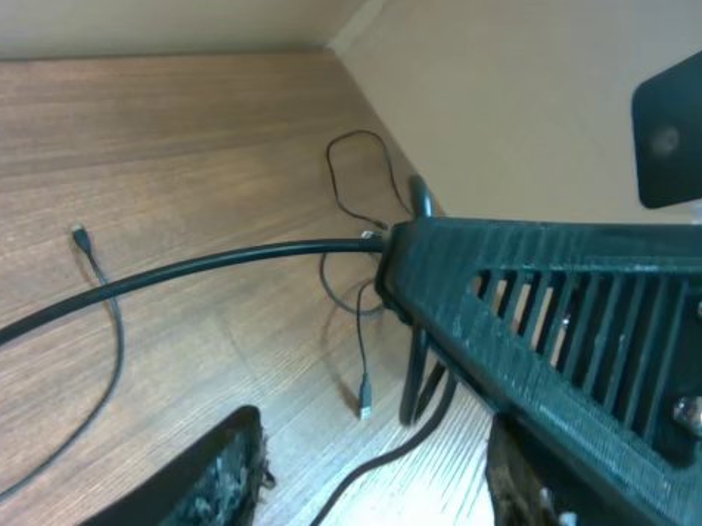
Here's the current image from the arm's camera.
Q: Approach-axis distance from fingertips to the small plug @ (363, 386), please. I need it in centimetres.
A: That'd be 34.3 centimetres.
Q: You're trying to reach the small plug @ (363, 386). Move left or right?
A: Hmm, left.
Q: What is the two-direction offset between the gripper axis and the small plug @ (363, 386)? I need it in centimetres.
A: The gripper should go 2.2 centimetres to the left and 28.4 centimetres down.
